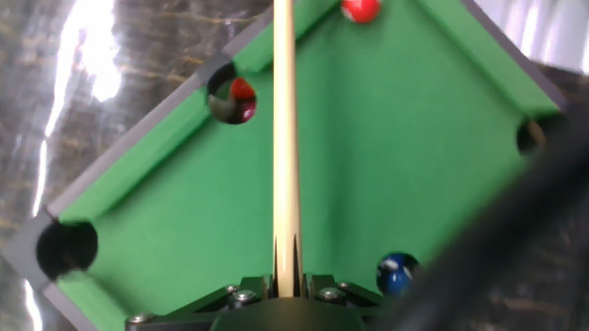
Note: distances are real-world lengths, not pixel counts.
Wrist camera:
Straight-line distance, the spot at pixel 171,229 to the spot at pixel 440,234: nineteen centimetres.
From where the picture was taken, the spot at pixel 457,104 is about thirty-three centimetres away.
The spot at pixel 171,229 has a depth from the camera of thirty-one centimetres.
